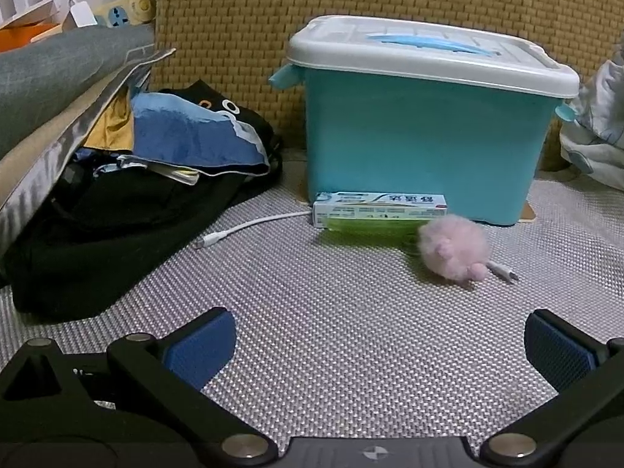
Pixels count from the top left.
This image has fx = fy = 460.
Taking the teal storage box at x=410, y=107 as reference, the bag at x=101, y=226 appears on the left side in the photo.
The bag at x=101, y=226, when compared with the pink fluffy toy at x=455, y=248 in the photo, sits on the left.
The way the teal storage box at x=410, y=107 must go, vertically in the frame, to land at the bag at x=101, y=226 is down.
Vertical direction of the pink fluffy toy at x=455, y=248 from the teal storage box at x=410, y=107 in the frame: down
